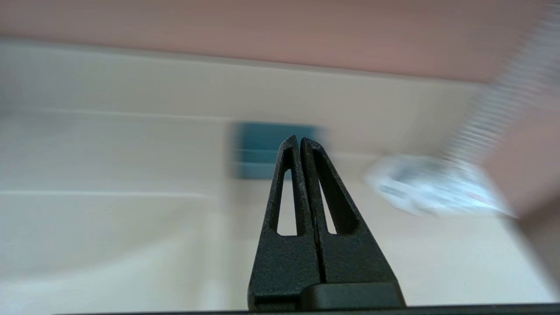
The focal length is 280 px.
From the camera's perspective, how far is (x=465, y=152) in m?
0.42

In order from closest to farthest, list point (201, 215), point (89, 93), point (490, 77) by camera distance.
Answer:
point (201, 215)
point (89, 93)
point (490, 77)

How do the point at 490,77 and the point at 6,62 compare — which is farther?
the point at 490,77

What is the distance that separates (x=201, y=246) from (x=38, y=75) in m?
0.26

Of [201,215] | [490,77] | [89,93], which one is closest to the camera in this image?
[201,215]

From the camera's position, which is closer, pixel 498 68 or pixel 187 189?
pixel 187 189

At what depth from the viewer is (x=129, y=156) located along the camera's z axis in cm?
29.3

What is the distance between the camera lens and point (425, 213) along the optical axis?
14.58 inches

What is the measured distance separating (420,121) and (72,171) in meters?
0.41

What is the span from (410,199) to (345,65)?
0.20 metres

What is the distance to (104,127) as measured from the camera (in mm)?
312

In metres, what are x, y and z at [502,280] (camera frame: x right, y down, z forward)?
(0.258, 0.142, 0.325)

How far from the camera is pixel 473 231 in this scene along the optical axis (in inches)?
14.31

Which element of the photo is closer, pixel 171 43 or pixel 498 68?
pixel 171 43

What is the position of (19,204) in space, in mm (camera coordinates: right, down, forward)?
(-240, 42, 254)

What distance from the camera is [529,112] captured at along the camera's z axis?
0.43m

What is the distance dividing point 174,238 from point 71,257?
116mm

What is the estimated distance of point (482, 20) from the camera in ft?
1.00

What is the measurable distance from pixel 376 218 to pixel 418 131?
141 mm

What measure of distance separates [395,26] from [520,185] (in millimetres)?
519

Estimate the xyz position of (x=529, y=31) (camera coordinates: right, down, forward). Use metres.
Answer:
(0.281, -0.145, 0.316)

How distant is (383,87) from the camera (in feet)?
1.11

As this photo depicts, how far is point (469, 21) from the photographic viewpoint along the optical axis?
0.30 metres
